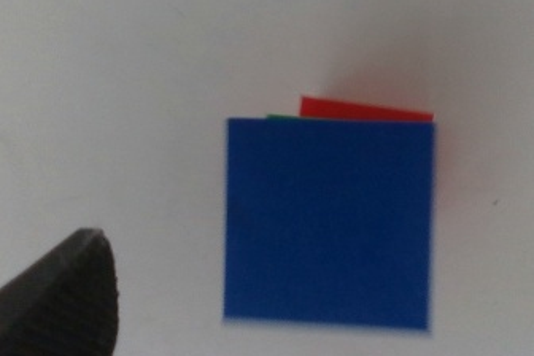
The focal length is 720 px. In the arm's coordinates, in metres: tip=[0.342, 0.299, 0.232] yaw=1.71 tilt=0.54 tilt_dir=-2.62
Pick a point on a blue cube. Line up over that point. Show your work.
Blue cube: pixel (331, 223)
Where the gripper would land: (377, 250)
Error right in the image ≈ -0.011 m
Error up in the image ≈ 0.008 m
Image right, in the arm's axes = (cos(yaw), sin(yaw)) = (cos(1.71), sin(1.71)) = (-0.139, 0.990)
Image up, in the arm's axes = (-sin(yaw), cos(yaw)) = (-0.990, -0.139)
Move = error right × image right + error up × image up = -0.011 × (-0.139, 0.990) + 0.008 × (-0.990, -0.139) = (-0.006, -0.012) m
New position = tip + move = (0.342, 0.299) + (-0.006, -0.012) = (0.336, 0.287) m
Length of the move = √((-0.006)² + (-0.012)²) = 0.013 m
Already lined up (within 0.02 m)? 0.013 < 0.02, so yes
